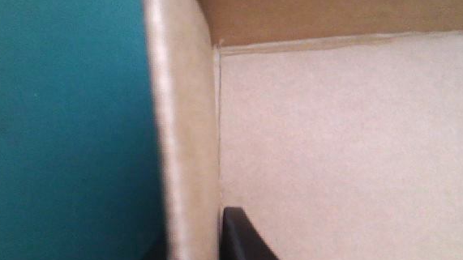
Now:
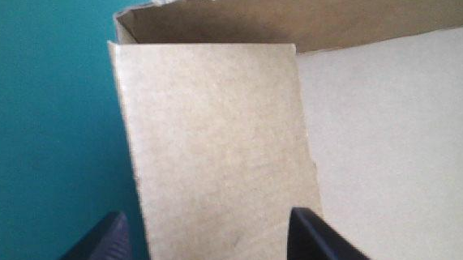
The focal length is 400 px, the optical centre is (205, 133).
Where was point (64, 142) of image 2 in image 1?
[36, 82]
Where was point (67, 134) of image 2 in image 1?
[42, 71]
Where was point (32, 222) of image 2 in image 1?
out of view
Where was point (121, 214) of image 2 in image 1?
on the gripper
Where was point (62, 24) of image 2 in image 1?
out of view
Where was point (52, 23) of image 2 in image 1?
out of view
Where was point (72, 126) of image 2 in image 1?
[51, 59]
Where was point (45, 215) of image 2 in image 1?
out of view
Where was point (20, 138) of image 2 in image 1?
out of view
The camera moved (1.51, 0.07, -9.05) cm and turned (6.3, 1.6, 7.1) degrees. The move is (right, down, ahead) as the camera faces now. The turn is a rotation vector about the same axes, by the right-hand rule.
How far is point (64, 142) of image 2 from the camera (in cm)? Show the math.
Same point in image 1: (36, 82)
Lens distortion: small
Corrected for the turn = (36, 82) rotated by (-6.3, -1.6, -7.1) degrees = (21, 148)
Parallax in x = 21 − 64 = -43 px
Pixels from centre = 21 − 205 = -184 px
Depth = (focal length × move right − pixels from centre × move ahead) / parallax = (400 × 1.51 − (-184) × (-9.05)) / (-43) = (604 − 1665.2) / (-43) = -1061.2 / (-43) = 24.7 cm
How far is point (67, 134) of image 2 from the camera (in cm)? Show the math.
Same point in image 1: (42, 71)
Lens distortion: small
Corrected for the turn = (42, 71) rotated by (-6.3, -1.6, -7.1) degrees = (26, 136)
Parallax in x = 26 − 67 = -41 px
Pixels from centre = 26 − 205 = -179 px
Depth = (focal length × move right − pixels from centre × move ahead) / parallax = (400 × 1.51 − (-179) × (-9.05)) / (-41) = (604 − 1619.95) / (-41) = -1015.95 / (-41) = 24.8 cm
